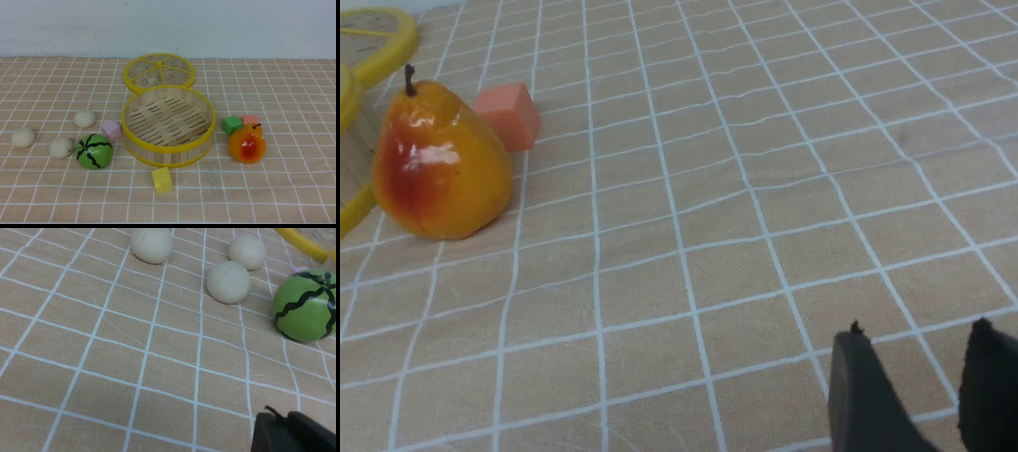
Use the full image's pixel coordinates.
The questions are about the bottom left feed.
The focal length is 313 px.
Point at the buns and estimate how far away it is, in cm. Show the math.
Position in the image: (151, 243)
Edges: (130, 246), (173, 246)
Span in the image = 173 - 130 = 43 px
True span ≈ 4.9 cm
Depth = focal length * true span / span in the image = 313 * 4.9 / 43 = 35.7 cm
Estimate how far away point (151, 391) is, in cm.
24.6
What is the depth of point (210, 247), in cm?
44.7
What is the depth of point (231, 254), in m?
0.425
